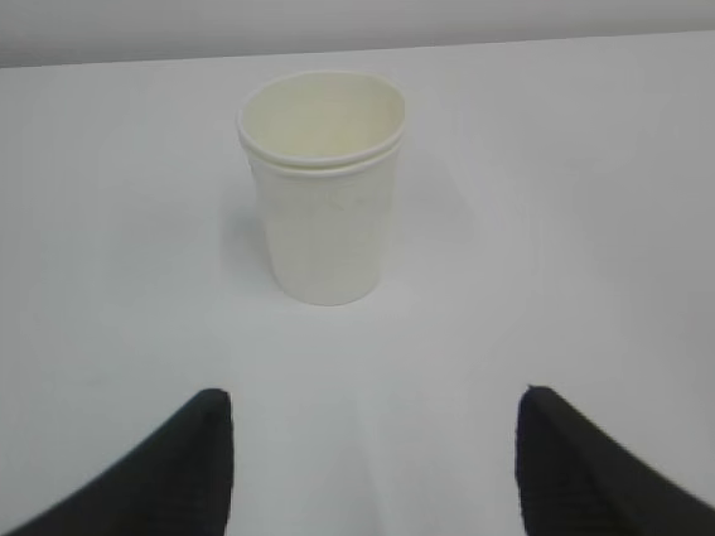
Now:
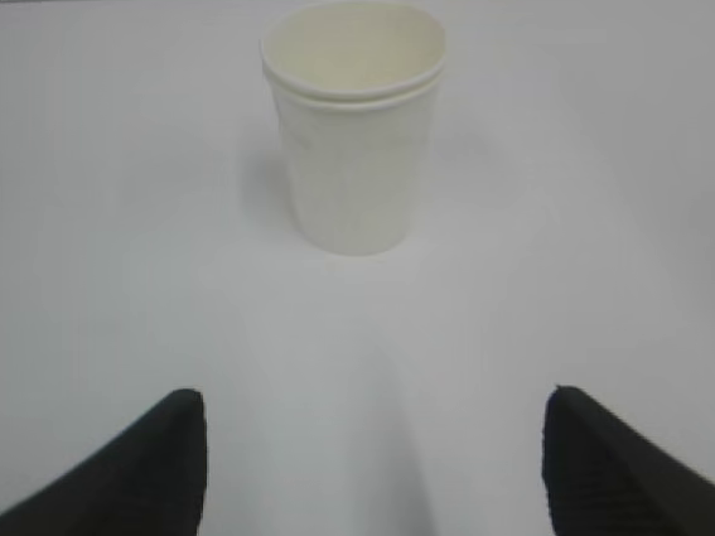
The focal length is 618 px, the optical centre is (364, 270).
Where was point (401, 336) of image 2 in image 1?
[376, 381]
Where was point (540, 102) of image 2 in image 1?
[499, 157]
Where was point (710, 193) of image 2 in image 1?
[658, 237]
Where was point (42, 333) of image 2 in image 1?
[33, 393]
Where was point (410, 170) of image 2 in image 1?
[379, 227]
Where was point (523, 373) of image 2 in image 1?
[492, 412]
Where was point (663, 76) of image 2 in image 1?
[612, 129]
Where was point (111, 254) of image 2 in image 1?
[98, 314]
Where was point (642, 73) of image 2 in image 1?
[592, 128]
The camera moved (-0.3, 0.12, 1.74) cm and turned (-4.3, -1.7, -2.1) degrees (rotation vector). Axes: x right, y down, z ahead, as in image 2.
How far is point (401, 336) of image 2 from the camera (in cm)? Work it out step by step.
Match in image 1: (376, 381)
Lens distortion: small
Corrected for the turn = (376, 381) rotated by (4.3, 1.7, 2.1) degrees = (391, 334)
Shift in x = 391 - 401 = -10 px
Pixels from centre = 391 - 364 = 27 px
Depth = (focal length * move right - pixels from centre * move ahead) / shift = (618 * (-0.3) - 27 * 1.74) / (-10) = (-185.4 - 46.98) / (-10) = -232.38 / (-10) = 23.2 cm
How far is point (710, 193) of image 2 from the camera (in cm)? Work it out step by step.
Match in image 1: (658, 237)
Lens distortion: small
Corrected for the turn = (658, 237) rotated by (4.3, 1.7, 2.1) degrees = (685, 201)
Shift in x = 685 - 710 = -25 px
Pixels from centre = 685 - 364 = 321 px
Depth = (focal length * move right - pixels from centre * move ahead) / shift = (618 * (-0.3) - 321 * 1.74) / (-25) = (-185.4 - 558.54) / (-25) = -743.94 / (-25) = 29.8 cm
